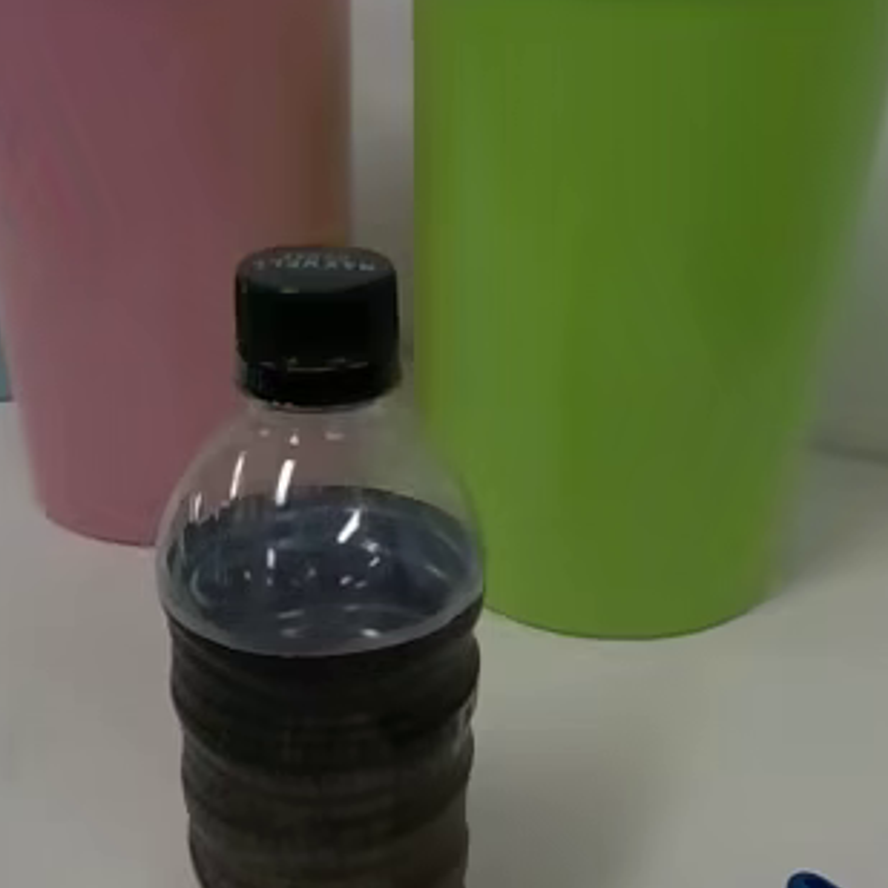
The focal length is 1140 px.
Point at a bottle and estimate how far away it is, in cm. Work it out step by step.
Pixel: (320, 668)
Edge pixels: (172, 658), (477, 622)
Span in the image = sqrt((477 - 172)^2 + (658 - 622)^2) = 307 px
Real span ≈ 6.3 cm
Distance from the camera = focal length * real span / span in the image = 1140 * 6.3 / 307 = 23.4 cm
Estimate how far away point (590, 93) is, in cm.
32.1
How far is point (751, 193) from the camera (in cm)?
33.3
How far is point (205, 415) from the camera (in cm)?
45.7
